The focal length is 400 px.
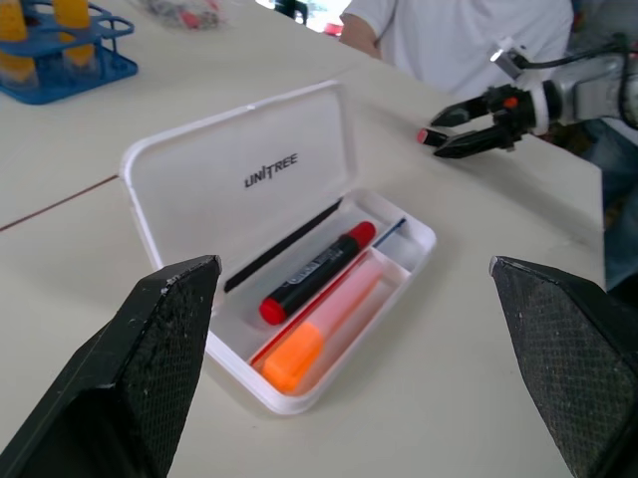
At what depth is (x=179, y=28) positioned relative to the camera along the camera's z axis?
540 millimetres

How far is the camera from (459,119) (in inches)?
19.22

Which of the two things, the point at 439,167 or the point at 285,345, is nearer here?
the point at 285,345

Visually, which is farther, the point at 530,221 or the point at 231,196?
the point at 530,221

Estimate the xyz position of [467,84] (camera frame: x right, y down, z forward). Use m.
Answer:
(0.336, -0.358, 0.897)

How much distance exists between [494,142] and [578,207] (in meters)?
0.141

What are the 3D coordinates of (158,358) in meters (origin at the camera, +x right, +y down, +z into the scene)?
(-0.028, 0.020, 0.067)

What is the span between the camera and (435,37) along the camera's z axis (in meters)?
0.893

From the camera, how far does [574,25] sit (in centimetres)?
86.4

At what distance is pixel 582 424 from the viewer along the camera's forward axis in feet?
0.221

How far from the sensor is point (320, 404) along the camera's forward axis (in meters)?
0.224

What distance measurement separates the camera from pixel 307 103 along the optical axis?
28.2 centimetres

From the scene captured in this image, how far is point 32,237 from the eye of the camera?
0.249 metres

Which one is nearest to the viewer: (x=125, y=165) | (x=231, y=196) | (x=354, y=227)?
(x=125, y=165)

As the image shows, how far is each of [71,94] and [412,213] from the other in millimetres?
342

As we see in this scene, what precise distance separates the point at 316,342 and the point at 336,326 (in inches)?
0.84

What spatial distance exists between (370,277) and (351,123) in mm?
134

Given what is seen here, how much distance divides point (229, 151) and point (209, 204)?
3.4 centimetres

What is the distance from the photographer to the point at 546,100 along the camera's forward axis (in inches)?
16.30

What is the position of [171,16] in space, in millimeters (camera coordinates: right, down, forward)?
(-202, -308, 535)

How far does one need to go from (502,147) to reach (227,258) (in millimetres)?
359

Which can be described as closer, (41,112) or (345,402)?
(345,402)

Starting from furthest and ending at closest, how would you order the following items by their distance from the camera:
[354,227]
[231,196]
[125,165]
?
[354,227] → [231,196] → [125,165]
